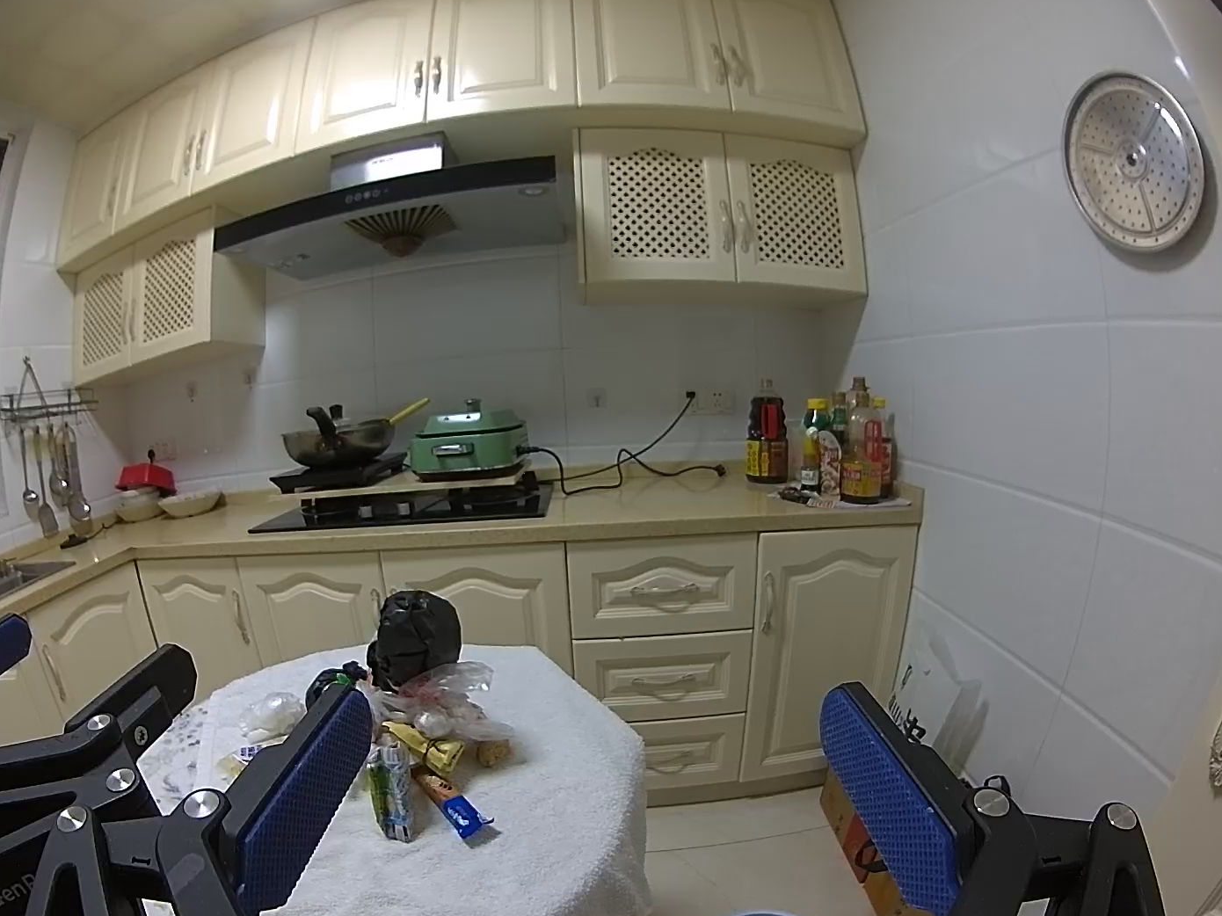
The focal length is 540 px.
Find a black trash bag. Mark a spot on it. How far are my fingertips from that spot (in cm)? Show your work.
Where the fingertips would meet: at (594, 679), depth ≈ 12.9 cm
Black trash bag: at (420, 628), depth ≈ 43.0 cm
Ahead = object depth - fingertip depth = 43.0 - 12.9 = 30.1 cm
Right of the fingertips ≈ -14.2 cm
Down from the fingertips ≈ 4.6 cm
Distance = √(ahead² + right² + down²) = √(30.1² + (-14.2)² + 4.6²) = 33.6 cm
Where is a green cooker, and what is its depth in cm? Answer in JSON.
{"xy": [474, 442], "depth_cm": 110.1}
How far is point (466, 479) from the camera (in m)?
1.15
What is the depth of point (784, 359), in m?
1.50
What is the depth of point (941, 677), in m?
0.81
